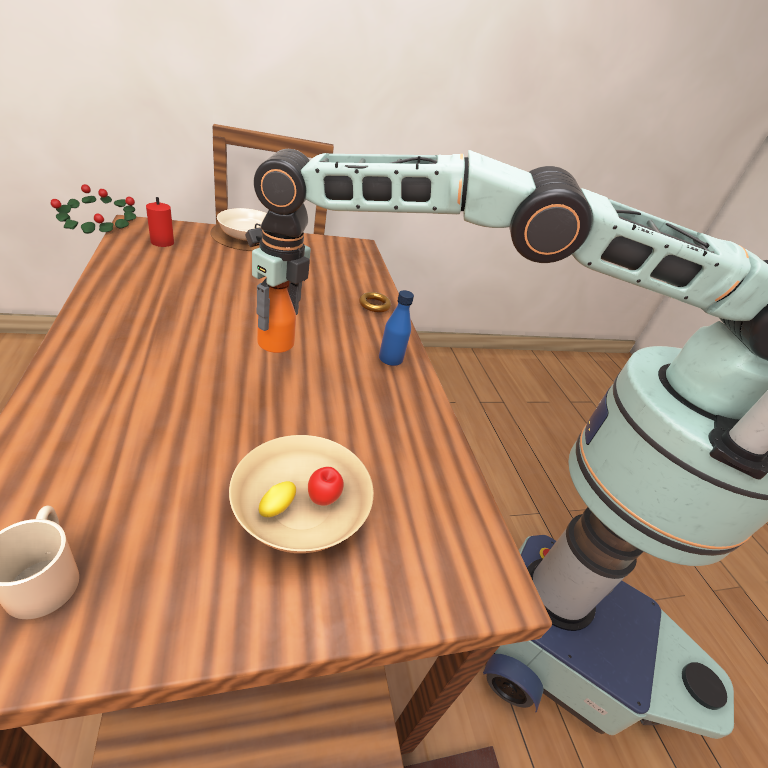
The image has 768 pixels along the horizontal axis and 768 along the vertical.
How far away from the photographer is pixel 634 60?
1821mm

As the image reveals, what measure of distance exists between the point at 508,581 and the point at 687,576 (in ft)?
4.62

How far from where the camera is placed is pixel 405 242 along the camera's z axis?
2119 millimetres

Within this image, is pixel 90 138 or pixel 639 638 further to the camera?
pixel 90 138

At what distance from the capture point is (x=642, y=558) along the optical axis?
1695 mm

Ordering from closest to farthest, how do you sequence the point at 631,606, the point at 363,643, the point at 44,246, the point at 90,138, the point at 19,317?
1. the point at 363,643
2. the point at 631,606
3. the point at 90,138
4. the point at 44,246
5. the point at 19,317

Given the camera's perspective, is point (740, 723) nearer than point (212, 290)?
No

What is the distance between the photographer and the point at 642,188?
2194 mm

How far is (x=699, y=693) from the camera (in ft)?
3.62

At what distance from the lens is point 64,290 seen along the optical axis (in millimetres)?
1936

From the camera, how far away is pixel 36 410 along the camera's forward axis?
76.1 cm

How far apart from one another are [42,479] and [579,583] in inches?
43.30

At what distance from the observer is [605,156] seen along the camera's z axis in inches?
80.82

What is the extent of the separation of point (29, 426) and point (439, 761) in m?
1.15

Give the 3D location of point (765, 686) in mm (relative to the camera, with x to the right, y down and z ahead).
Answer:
(1167, 925, 1410)

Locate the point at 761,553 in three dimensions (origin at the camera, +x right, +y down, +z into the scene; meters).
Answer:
(1.493, 0.670, 1.824)

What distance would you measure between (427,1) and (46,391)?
1.69m

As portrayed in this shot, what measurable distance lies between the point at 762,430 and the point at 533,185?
0.48 m

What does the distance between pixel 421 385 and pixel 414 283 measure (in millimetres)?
1357

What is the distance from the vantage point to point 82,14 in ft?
4.62

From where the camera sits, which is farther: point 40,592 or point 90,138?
point 90,138

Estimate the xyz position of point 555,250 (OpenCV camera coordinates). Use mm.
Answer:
(238, -185, 639)

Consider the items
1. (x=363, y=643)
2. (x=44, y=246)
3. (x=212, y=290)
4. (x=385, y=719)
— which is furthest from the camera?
(x=44, y=246)
